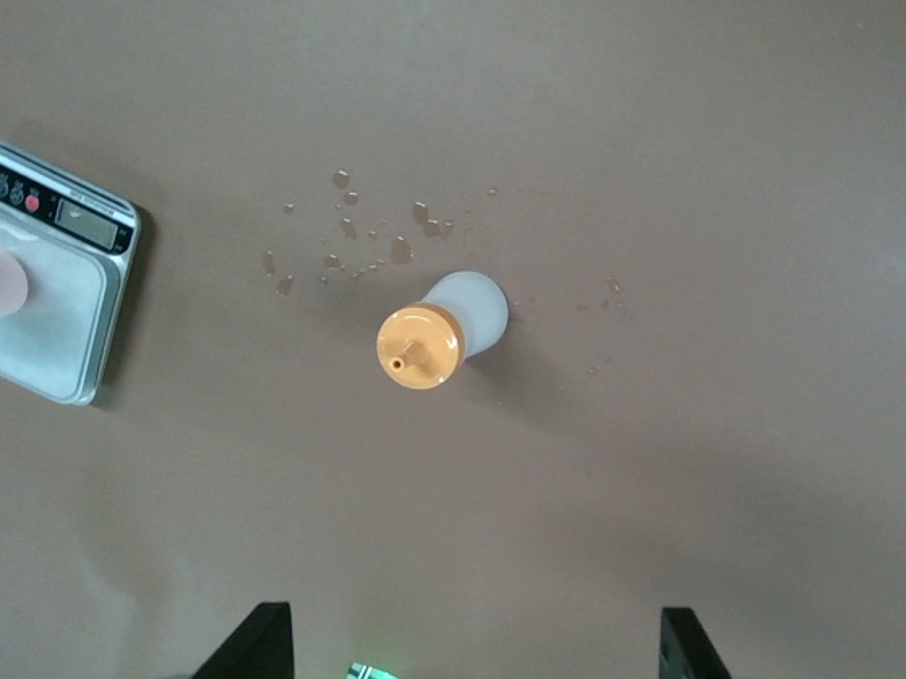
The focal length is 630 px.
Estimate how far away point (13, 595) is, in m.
0.688
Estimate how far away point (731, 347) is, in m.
0.532
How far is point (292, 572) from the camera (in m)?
0.641
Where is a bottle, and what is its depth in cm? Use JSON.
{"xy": [459, 320], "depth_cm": 41.8}
